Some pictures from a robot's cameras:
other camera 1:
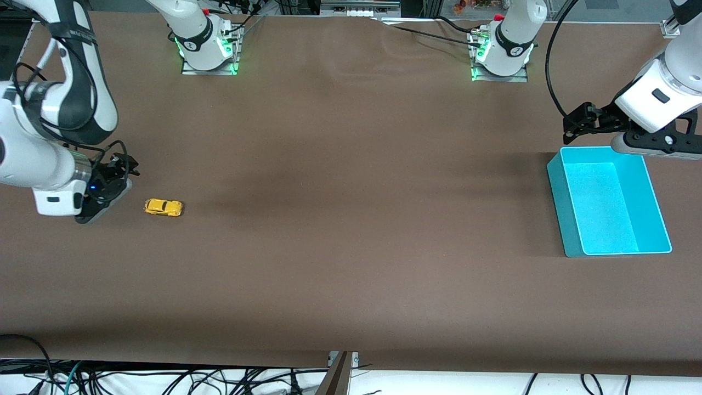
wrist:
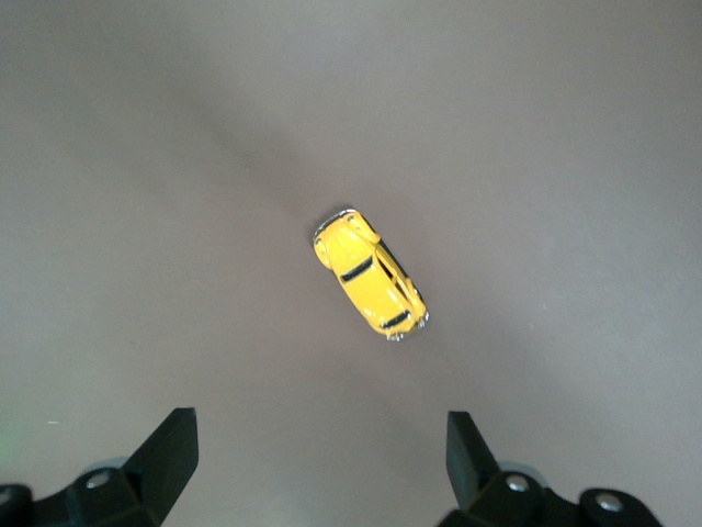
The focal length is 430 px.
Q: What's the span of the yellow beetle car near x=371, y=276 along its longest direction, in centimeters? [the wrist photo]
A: around 10.9 centimeters
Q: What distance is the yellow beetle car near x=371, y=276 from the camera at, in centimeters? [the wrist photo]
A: around 31.3 centimeters
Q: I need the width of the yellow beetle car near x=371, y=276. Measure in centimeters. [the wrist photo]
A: around 4.7 centimeters
